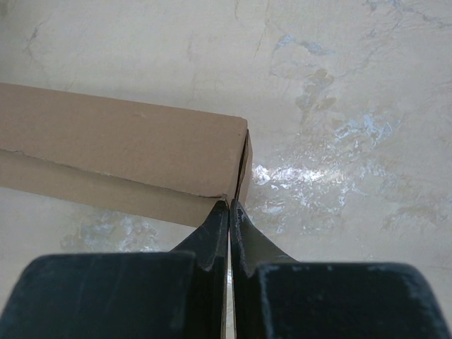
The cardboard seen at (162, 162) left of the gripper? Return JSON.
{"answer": true}

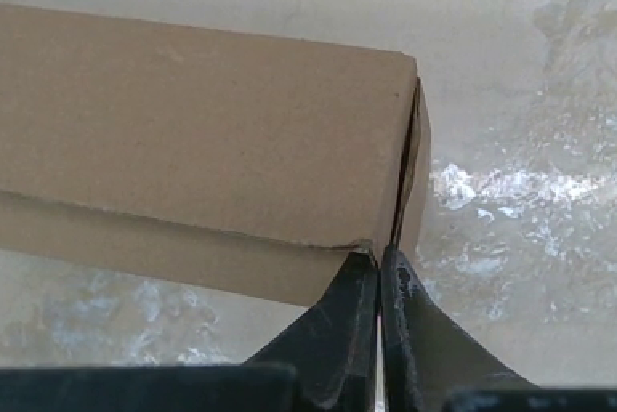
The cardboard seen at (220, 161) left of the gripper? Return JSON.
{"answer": true}

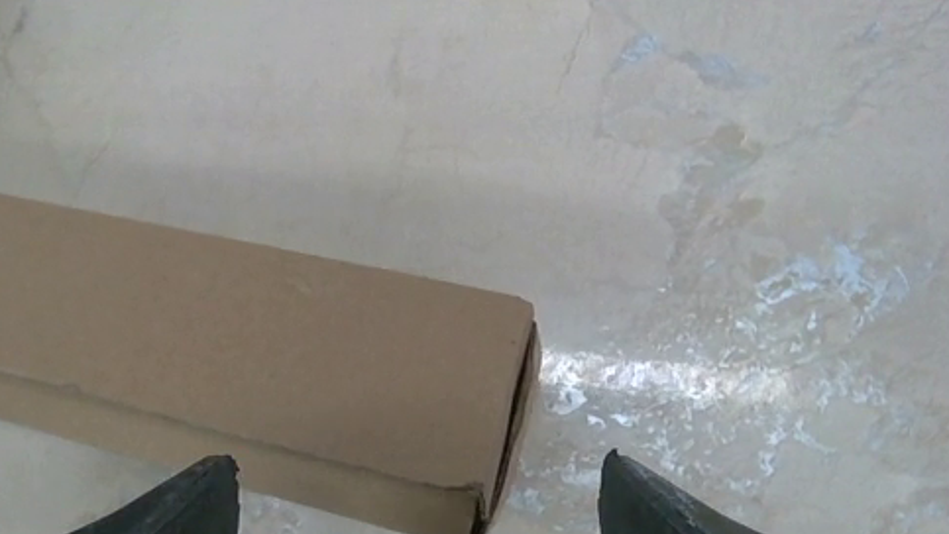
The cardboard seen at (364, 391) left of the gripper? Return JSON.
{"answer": true}

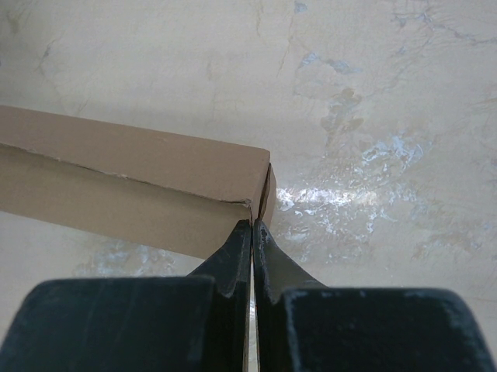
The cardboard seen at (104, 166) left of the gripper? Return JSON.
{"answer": true}

